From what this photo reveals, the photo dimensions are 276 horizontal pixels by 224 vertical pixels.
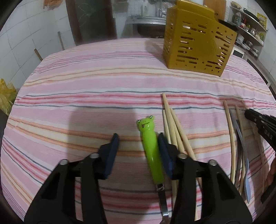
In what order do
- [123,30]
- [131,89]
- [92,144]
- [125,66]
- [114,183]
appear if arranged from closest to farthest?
[114,183]
[92,144]
[131,89]
[125,66]
[123,30]

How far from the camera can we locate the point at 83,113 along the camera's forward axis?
5.54 inches

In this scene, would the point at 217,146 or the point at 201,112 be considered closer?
the point at 217,146

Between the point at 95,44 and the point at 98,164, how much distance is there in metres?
0.371

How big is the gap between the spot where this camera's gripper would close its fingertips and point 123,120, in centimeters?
2.8

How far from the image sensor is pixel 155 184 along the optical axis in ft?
0.294

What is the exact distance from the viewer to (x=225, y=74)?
206 millimetres

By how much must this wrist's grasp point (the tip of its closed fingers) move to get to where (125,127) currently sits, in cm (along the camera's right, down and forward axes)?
(-1.5, -1.3, 0.1)

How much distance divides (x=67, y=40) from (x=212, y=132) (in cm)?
186.0

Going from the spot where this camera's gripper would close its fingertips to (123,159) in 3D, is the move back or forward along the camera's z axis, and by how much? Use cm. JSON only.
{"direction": "back", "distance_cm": 2.2}

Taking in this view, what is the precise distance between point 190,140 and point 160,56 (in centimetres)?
20.4

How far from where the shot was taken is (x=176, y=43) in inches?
6.26

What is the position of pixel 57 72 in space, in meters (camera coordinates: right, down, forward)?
(-0.212, -0.099, 0.210)

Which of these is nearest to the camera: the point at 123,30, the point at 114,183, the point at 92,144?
the point at 114,183

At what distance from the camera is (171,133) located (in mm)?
123

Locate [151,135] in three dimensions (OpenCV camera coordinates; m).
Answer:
(0.015, 0.028, 0.116)

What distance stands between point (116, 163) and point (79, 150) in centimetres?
5.0

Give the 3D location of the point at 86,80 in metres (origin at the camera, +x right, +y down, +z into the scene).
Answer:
(-0.098, -0.055, 0.182)

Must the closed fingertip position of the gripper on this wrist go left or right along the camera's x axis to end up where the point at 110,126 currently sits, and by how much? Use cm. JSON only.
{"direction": "left", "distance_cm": 3.4}

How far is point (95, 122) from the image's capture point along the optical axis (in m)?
0.134

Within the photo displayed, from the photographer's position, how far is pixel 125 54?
0.233 meters

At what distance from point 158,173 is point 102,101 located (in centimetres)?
12.4

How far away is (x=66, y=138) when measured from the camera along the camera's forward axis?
0.388ft

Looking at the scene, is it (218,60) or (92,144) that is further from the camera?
(218,60)

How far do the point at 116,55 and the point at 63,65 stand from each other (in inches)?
6.20

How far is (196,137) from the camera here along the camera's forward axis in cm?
11.9

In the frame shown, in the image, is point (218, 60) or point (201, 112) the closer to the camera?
point (201, 112)
